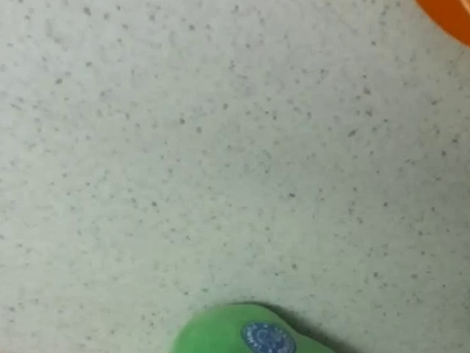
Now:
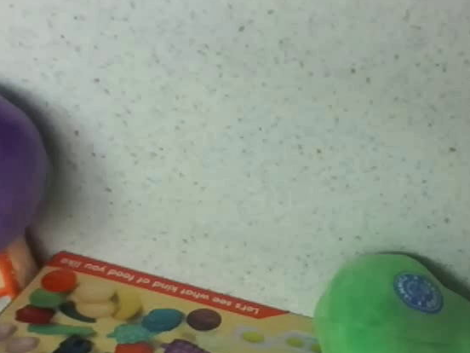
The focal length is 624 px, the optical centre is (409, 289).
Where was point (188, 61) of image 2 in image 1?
[1, 116]
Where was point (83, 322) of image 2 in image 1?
out of view
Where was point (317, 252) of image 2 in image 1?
[162, 310]
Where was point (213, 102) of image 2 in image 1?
[32, 158]
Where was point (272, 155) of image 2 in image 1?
[104, 210]
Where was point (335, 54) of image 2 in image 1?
[161, 104]
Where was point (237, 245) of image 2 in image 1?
[73, 310]
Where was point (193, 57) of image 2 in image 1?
[6, 112]
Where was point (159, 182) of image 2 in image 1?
out of view
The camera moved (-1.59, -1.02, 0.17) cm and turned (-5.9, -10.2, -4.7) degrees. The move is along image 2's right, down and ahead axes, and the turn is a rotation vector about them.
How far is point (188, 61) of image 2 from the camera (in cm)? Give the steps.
Same point in image 1: (1, 116)
Lens distortion: small
With the camera's turn undone = (1, 116) rotated by (5.9, 10.2, 4.7) degrees = (150, 37)
Parallax in x = 150 − 188 = -38 px
Pixels from centre = 150 − 409 = -259 px
Depth = (focal length × move right − pixels from centre × move ahead) / parallax = (624 × (-1.59) − (-259) × 0.17) / (-38) = (-992.16 − (-44.03)) / (-38) = -948.13 / (-38) = 25.0 cm
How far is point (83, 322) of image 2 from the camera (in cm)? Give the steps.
Same point in image 1: out of view, so can't triangulate
Depth by eye ≈ 29.4 cm
